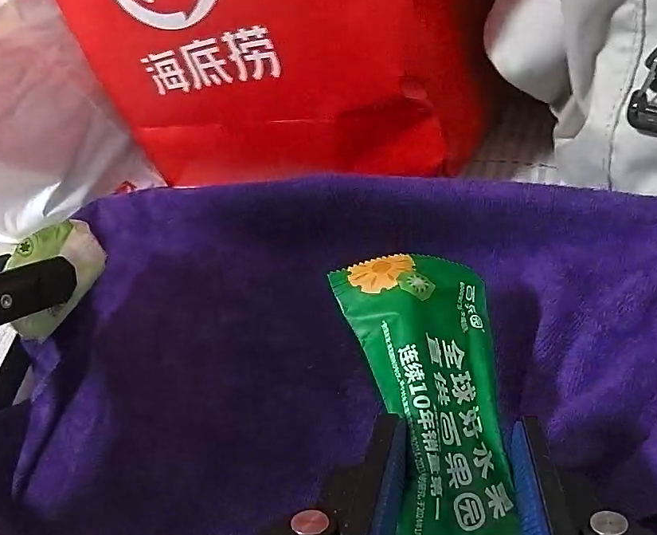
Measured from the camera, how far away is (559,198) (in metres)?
0.169

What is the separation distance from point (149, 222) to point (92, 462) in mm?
132

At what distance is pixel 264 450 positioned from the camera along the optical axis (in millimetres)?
180

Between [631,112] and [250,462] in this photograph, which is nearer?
[631,112]

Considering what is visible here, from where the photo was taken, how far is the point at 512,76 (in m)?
0.187

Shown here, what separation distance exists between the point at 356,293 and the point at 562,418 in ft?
0.248

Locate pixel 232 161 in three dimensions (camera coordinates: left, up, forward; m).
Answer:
(0.058, 0.061, 0.278)

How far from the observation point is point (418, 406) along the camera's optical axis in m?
0.117

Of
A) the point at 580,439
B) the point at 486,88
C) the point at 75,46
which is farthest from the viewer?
the point at 75,46

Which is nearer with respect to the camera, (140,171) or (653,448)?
(653,448)

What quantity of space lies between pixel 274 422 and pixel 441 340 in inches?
3.51

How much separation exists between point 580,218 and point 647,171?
3.2cm

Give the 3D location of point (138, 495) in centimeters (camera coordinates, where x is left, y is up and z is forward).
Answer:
(8.9, -9.5, 18.9)

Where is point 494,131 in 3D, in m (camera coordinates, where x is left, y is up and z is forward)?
(-0.089, 0.078, 0.257)

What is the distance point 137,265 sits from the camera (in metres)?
0.279

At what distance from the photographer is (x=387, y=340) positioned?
129 millimetres

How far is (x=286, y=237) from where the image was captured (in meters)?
0.235

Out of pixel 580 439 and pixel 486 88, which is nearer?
pixel 580 439

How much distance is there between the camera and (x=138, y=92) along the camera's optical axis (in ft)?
0.893

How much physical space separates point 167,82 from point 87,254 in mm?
109

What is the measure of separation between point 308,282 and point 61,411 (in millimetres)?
160

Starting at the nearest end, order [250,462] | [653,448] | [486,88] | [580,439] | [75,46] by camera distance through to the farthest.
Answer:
[653,448] < [580,439] < [250,462] < [486,88] < [75,46]

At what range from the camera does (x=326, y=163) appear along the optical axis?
24.4 centimetres
